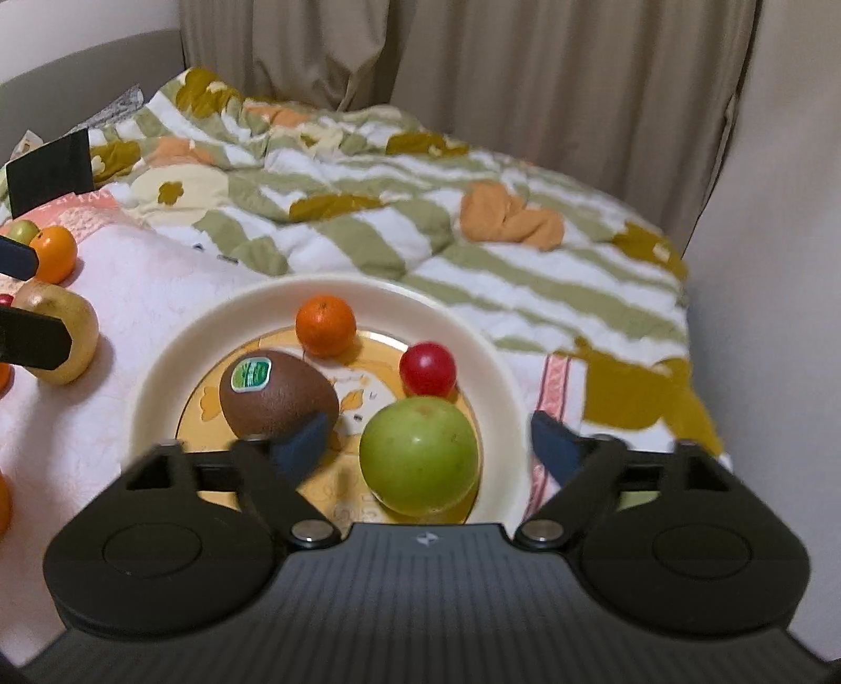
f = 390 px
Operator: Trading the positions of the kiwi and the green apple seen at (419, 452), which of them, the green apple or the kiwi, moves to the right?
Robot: The kiwi.
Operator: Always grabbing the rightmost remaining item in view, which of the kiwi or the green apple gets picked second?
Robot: The kiwi.
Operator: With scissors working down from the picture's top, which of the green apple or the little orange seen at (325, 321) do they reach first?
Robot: The little orange.
